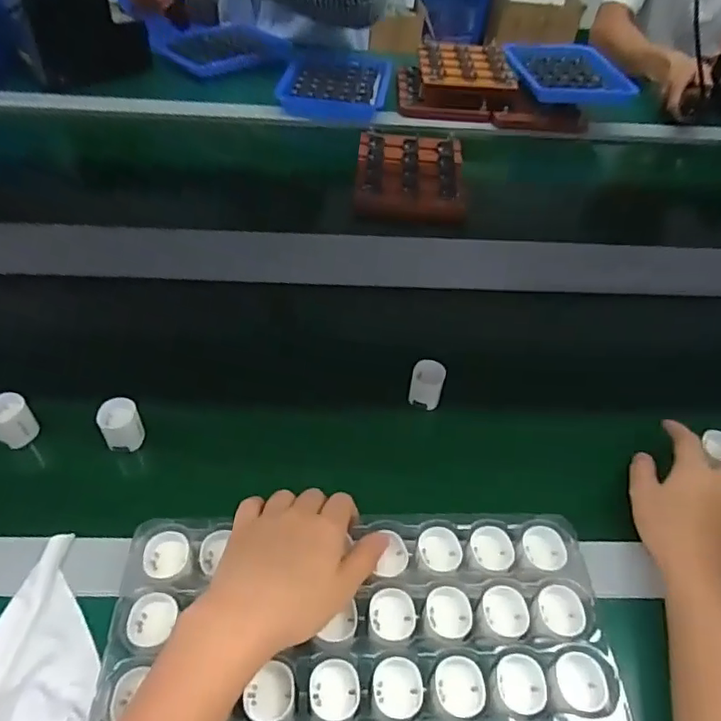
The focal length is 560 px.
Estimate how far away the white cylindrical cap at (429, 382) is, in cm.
50.5
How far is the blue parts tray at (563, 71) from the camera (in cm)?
92.9
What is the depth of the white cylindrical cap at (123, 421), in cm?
45.5
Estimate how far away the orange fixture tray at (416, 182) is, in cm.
77.7
